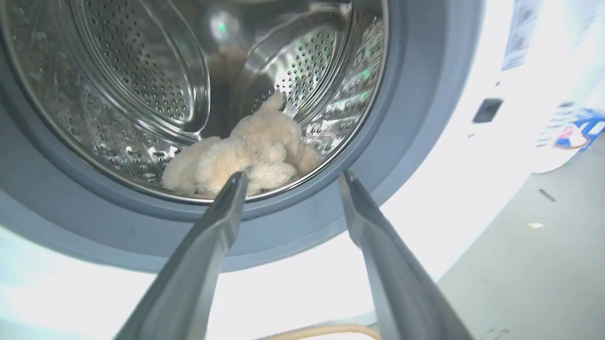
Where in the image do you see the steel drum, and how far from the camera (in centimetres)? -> (142, 71), 43.0 cm
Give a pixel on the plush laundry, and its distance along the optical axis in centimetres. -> (246, 156), 31.9 cm
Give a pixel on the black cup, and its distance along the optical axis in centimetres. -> not found
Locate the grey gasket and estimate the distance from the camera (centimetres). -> (401, 141), 20.0 cm
